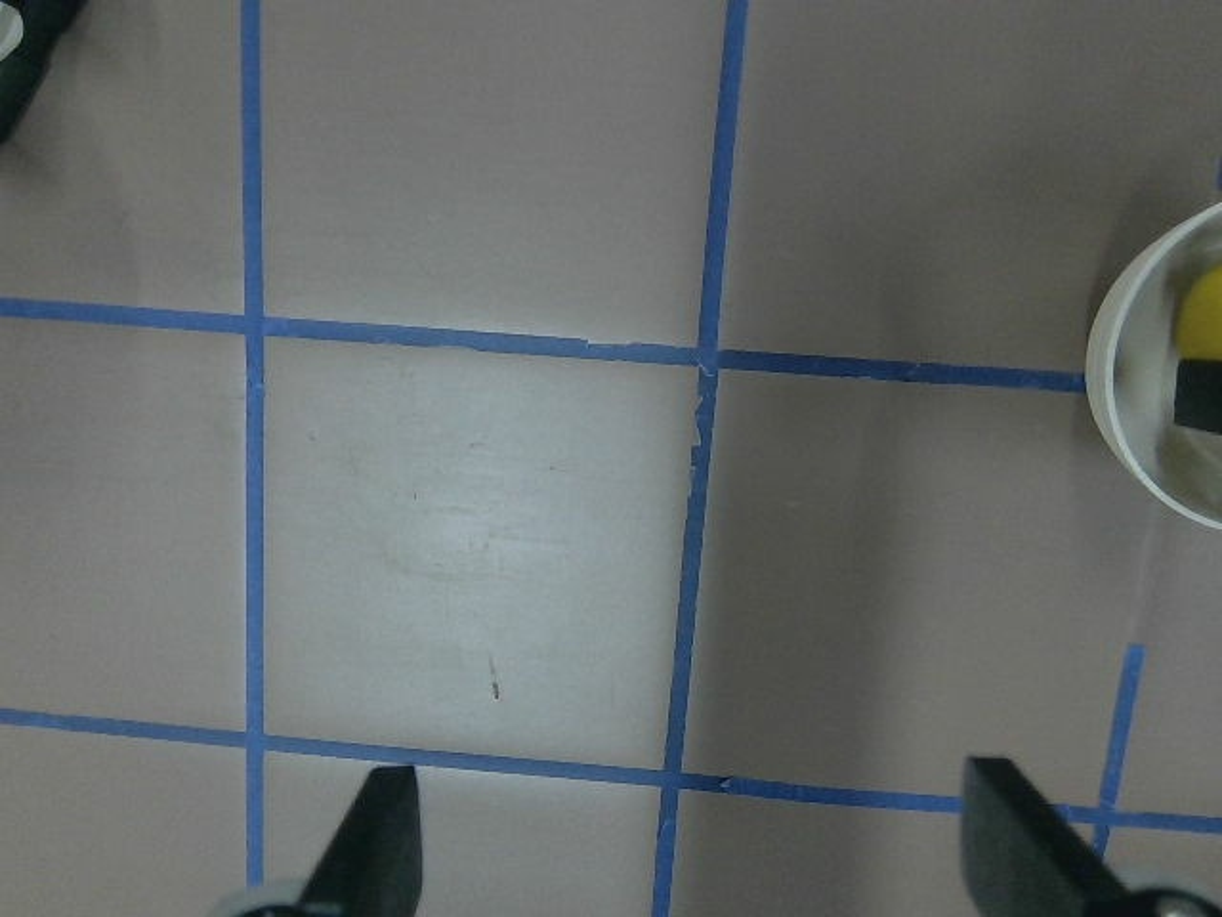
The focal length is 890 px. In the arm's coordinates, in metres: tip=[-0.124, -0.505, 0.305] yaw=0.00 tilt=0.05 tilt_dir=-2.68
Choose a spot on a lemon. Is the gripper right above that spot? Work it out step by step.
Lemon: pixel (1190, 323)
Where the gripper would land: (671, 488)
Gap right in the picture ~ 0.251 m
Gap up in the picture ~ 0.081 m
Picture right, in the arm's axes = (cos(yaw), sin(yaw)) = (cos(0.00), sin(0.00)) = (1.000, 0.000)
Picture up, in the arm's axes = (-sin(yaw), cos(yaw)) = (0.000, 1.000)
Move = gap right * picture right + gap up * picture up = 0.251 * (1.000, 0.000) + 0.081 * (0.000, 1.000) = (0.251, 0.081) m
New position = tip + move = (-0.124, -0.505) + (0.251, 0.081) = (0.127, -0.424) m
Distance to move = sqrt(0.251**2 + 0.081**2) = 0.264 m
Lined up (within 0.02 m)? 0.264 >= 0.02, so no
